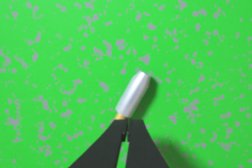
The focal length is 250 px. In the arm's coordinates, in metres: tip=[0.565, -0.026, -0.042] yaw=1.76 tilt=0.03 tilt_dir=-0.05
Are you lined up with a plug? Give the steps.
Plug: pixel (133, 95)
Where the gripper would land: (131, 111)
Error right in the picture ~ 0.002 m
Error up in the picture ~ 0.011 m
Picture right, in the arm's axes = (cos(yaw), sin(yaw)) = (cos(1.76), sin(1.76)) = (-0.188, 0.982)
Picture up, in the arm's axes = (-sin(yaw), cos(yaw)) = (-0.982, -0.188)
Move = error right * picture right + error up * picture up = 0.002 * (-0.188, 0.982) + 0.011 * (-0.982, -0.188) = (-0.011, 0.000) m
Goal = tip + move = (0.565, -0.026) + (-0.011, 0.000) = (0.554, -0.026) m
Length of the move = sqrt((-0.011)**2 + 0.000**2) = 0.011 m
Lined up (within 0.02 m)? 0.011 < 0.02, so yes
